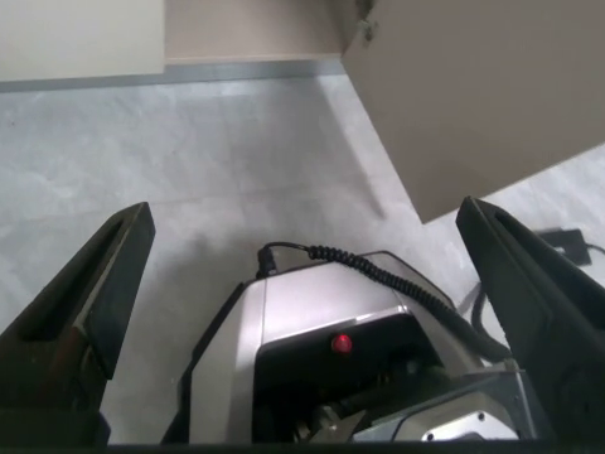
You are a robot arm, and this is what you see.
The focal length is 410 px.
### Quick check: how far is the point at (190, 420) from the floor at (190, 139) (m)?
Approx. 0.569 metres.

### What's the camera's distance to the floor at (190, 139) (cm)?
Approx. 87.0 centimetres.

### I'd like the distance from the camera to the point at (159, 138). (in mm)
Approx. 848 millimetres.

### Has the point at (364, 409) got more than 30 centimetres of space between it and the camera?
Yes.

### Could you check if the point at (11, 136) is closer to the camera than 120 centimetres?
Yes.

